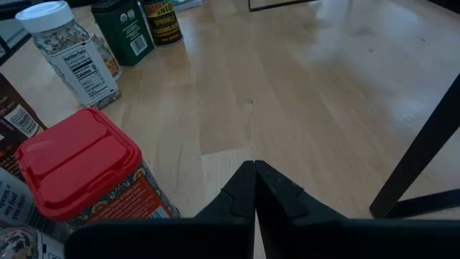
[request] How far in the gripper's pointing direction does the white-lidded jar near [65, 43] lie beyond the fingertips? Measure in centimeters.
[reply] About 14.2 cm.
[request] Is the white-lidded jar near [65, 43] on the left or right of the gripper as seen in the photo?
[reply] Left.
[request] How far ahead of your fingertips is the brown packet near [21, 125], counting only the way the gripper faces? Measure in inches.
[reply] About 3.5 in.
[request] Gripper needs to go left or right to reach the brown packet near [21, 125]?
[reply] Left.
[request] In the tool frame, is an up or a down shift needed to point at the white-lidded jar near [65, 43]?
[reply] Up.
